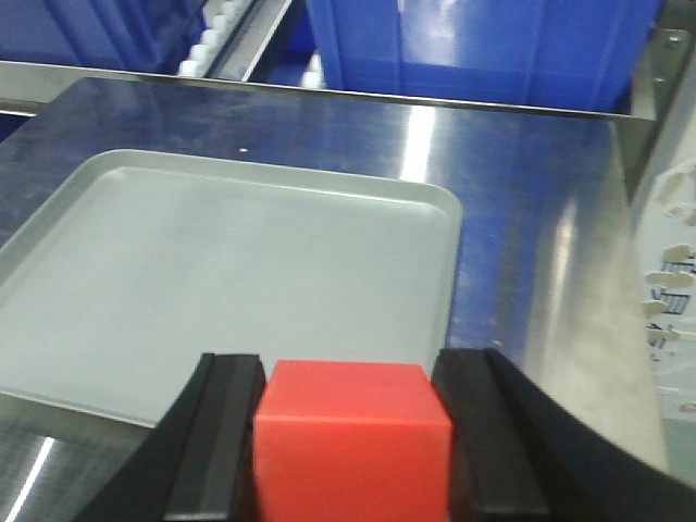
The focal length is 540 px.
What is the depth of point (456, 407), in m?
0.10
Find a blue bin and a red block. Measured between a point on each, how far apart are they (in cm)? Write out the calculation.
Blue bin: pixel (547, 53), depth ≈ 50.1 cm
Red block: pixel (353, 435), depth ≈ 8.6 cm
Difference across the image ≈ 27.3 cm
Depth difference = 50.1 - 8.6 = 41.5 cm
Distance = √(difference across the image² + depth difference²) = √(27.3² + 41.5²) = 49.7 cm
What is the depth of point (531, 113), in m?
0.53
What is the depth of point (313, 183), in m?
0.44
